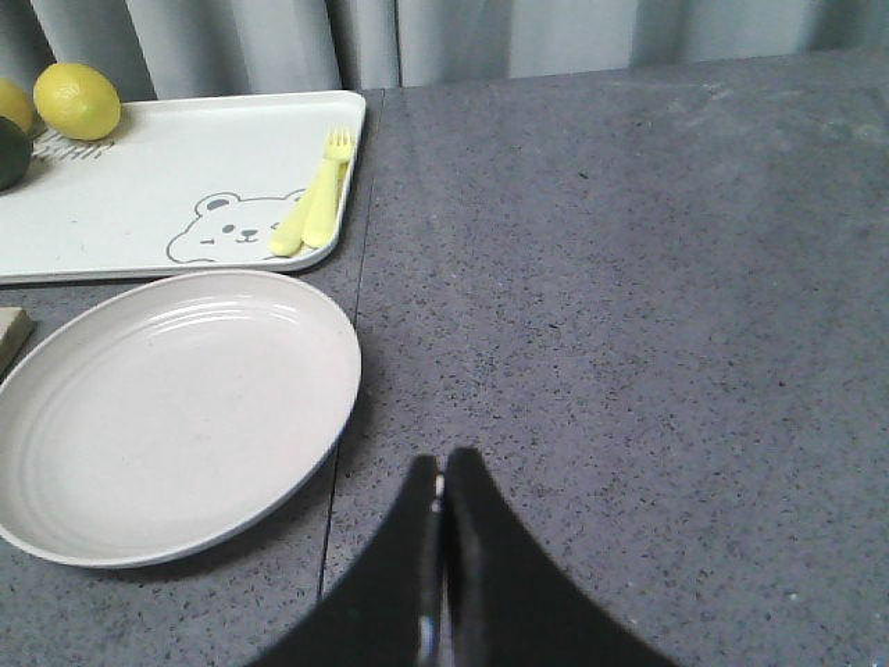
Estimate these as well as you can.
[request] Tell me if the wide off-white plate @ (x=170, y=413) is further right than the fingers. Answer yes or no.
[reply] No
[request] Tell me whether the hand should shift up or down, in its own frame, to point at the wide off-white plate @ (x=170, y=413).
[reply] down
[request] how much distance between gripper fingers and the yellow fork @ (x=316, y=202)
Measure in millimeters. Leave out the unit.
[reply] 428
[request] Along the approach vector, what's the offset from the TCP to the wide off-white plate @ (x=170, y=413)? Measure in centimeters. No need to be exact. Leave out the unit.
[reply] 24
